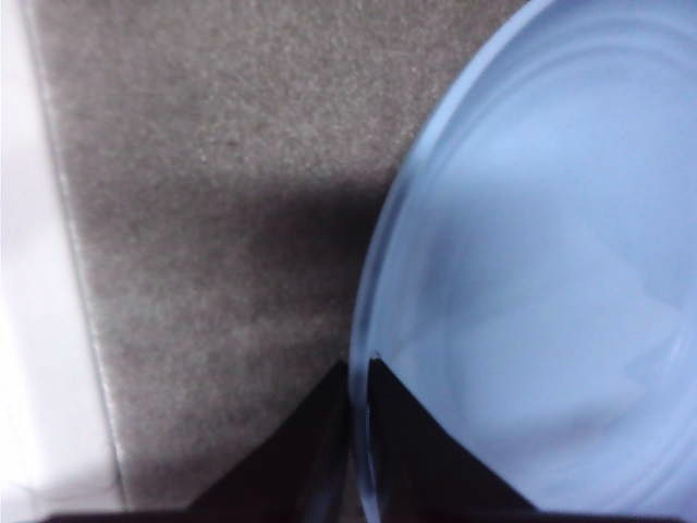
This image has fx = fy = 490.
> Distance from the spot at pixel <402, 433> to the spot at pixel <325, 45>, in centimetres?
9.1 cm
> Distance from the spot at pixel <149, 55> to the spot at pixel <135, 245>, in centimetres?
4.2 cm
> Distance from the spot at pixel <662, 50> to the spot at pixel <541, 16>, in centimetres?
3.9 cm
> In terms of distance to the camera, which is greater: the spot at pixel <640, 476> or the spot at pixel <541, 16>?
the spot at pixel <640, 476>
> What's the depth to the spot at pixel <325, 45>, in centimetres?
12.1 cm
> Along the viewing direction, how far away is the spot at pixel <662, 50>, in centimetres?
12.6 cm
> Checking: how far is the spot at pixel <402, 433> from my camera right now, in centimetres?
8.5 cm
